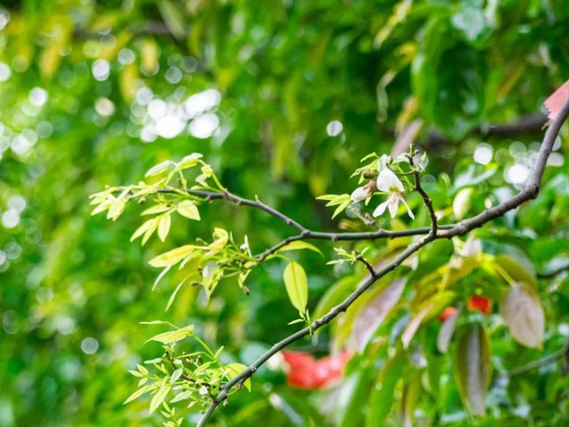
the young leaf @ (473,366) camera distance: 1.540 m
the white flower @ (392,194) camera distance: 1.012 m
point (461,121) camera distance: 2.074 m
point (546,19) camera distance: 1.882 m
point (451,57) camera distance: 1.976 m
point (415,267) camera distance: 1.511 m
